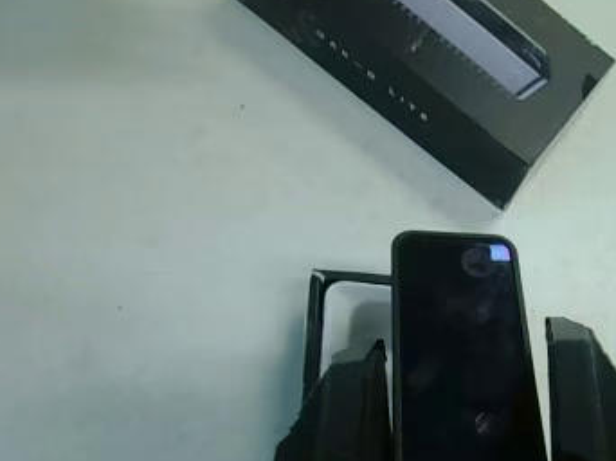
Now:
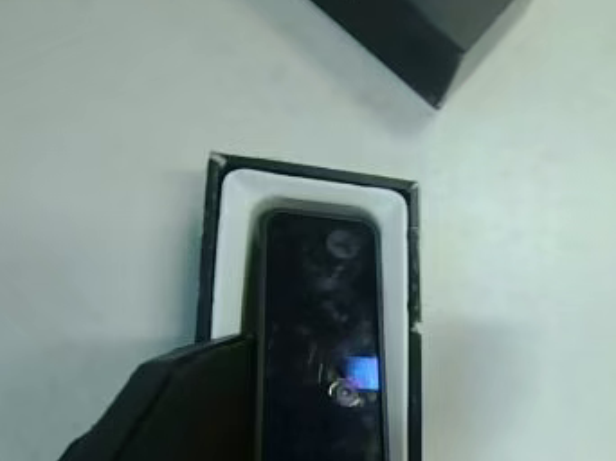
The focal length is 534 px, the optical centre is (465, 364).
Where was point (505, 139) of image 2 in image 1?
[566, 233]
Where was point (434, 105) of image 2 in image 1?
[501, 207]
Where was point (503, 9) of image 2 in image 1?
[564, 124]
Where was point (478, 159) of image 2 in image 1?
[542, 253]
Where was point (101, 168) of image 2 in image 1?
[212, 281]
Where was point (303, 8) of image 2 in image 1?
[383, 130]
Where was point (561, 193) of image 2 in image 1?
out of view
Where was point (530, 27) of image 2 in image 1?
[586, 130]
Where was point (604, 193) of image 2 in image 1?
out of view
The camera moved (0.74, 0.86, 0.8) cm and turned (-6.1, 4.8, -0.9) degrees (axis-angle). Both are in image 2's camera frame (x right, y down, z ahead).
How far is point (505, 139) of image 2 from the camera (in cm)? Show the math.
Match in image 1: (566, 233)
Lens distortion: small
Corrected for the turn = (566, 233) rotated by (6.1, -4.8, 0.9) degrees = (525, 174)
Parallax in y = 174 - 139 = 35 px
Pixels from centre = 174 - 364 = -190 px
Depth = (focal length × move down - pixels from centre × move ahead) / parallax = (534 × 0.86 - (-190) × 0.8) / 35 = (459.24 - (-152)) / 35 = 611.24 / 35 = 17.5 cm
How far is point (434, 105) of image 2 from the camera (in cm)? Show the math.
Match in image 1: (501, 207)
Lens distortion: small
Corrected for the turn = (501, 207) rotated by (6.1, -4.8, 0.9) degrees = (460, 144)
Parallax in y = 144 - 105 = 39 px
Pixels from centre = 144 - 364 = -220 px
Depth = (focal length × move down - pixels from centre × move ahead) / parallax = (534 × 0.86 - (-220) × 0.8) / 39 = (459.24 - (-176)) / 39 = 635.24 / 39 = 16.3 cm
